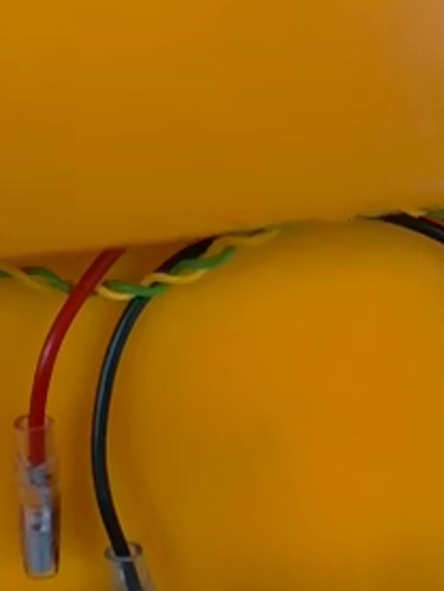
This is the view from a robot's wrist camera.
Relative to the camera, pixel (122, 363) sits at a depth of 111 millimetres.
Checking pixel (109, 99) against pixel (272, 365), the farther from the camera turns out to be pixel (272, 365).
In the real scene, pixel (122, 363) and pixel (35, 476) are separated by 18 millimetres, point to point.
